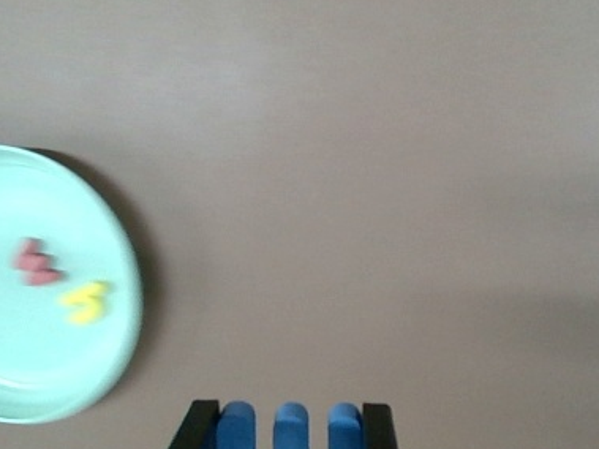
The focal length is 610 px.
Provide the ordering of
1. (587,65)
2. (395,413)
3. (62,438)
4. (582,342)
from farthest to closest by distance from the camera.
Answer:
(62,438) → (395,413) → (582,342) → (587,65)

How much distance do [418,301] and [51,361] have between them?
271 millimetres

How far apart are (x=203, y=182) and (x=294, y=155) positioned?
66mm

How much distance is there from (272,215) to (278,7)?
0.14 m

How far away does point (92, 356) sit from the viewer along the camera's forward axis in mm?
446

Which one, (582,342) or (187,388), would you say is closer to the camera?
(582,342)

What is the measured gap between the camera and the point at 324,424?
1.428 feet

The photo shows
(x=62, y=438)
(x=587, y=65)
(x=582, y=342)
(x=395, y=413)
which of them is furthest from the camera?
(x=62, y=438)

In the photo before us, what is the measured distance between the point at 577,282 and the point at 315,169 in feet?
0.61

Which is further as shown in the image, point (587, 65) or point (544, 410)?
point (544, 410)

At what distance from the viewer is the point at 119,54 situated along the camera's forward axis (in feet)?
1.38

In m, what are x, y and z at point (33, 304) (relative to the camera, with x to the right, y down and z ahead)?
(-0.194, 0.058, 0.455)

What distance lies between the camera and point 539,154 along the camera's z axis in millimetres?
382

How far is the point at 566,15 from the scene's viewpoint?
36.6 centimetres

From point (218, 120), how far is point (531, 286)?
235mm

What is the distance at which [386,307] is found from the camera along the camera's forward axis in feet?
1.36

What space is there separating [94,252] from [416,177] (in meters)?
0.23

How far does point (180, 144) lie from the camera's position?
42.2 centimetres

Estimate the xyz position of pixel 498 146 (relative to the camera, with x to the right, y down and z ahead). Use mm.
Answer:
(127, -50, 385)

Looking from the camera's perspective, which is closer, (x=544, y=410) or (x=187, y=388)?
(x=544, y=410)

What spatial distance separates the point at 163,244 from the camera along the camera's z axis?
43.5 cm

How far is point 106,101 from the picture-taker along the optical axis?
0.43 meters

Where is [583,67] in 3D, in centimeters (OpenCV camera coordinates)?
(17.6, -9.7, 36.9)
